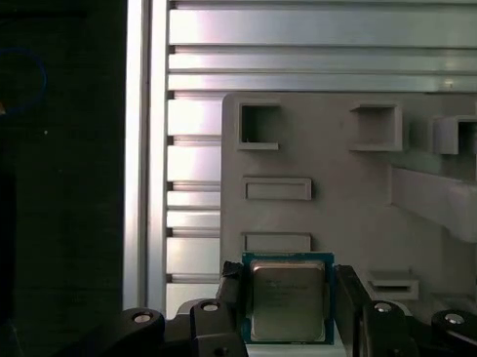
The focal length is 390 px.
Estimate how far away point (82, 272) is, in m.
1.176
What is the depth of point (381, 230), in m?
0.327
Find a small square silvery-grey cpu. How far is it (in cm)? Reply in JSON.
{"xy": [289, 289], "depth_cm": 15.2}
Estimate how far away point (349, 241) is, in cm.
32.7
